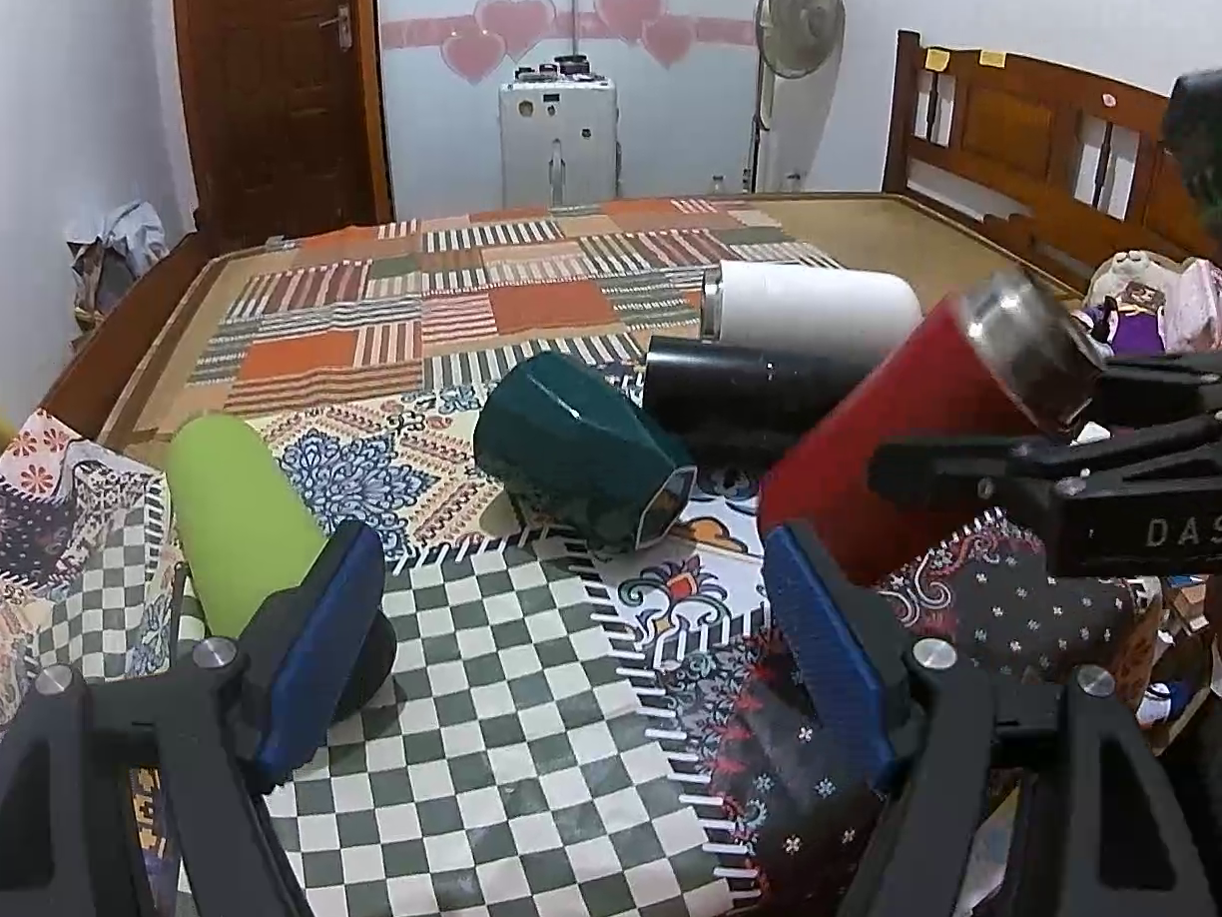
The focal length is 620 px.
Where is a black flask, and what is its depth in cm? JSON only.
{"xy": [736, 385], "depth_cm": 29.6}
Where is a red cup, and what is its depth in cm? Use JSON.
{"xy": [887, 406], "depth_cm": 16.2}
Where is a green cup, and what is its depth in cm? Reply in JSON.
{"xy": [242, 514], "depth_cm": 21.2}
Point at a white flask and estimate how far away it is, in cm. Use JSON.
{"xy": [816, 305], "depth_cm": 33.6}
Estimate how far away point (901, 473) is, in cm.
14.8
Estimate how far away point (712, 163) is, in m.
2.324
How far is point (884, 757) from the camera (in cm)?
6.2
